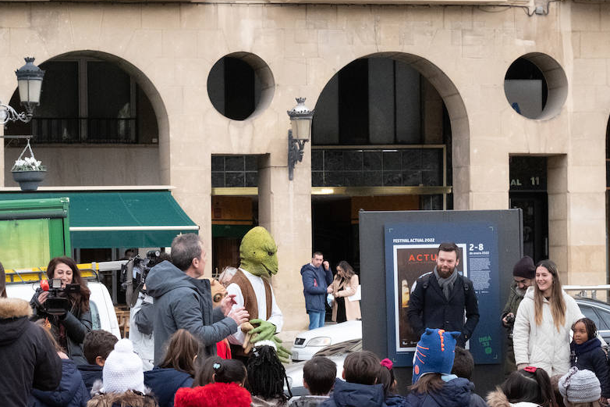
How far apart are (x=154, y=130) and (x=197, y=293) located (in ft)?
64.4

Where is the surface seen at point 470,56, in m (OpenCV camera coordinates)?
(3.26, -2.88, 26.24)

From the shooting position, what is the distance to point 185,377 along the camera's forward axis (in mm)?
8006

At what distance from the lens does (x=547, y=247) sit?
28.0 metres

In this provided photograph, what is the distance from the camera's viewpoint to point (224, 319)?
29.2ft

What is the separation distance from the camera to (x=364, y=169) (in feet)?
94.4

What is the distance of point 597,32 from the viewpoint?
2683cm

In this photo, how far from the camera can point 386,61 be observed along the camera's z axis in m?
29.6

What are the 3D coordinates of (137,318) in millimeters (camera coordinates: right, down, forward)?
(-1233, 845, 9635)

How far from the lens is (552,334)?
11099 mm

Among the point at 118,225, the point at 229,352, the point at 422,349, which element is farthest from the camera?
the point at 118,225

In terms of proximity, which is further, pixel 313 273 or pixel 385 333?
pixel 313 273

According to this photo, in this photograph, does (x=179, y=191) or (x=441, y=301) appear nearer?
(x=441, y=301)

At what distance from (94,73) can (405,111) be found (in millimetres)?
6952

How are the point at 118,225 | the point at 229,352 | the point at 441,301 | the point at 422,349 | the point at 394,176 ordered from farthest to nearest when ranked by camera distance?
the point at 394,176 > the point at 118,225 > the point at 441,301 > the point at 229,352 > the point at 422,349

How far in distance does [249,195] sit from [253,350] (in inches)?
740

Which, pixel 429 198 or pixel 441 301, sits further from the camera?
pixel 429 198

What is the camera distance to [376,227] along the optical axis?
11858 millimetres

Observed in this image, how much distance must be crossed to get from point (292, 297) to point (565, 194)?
5966mm

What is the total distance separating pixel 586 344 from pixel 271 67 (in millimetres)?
15230

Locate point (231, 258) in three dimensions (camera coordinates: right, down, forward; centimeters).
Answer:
(-162, 120, 2887)

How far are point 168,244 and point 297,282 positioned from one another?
3.16 metres

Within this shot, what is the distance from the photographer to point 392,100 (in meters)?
29.6
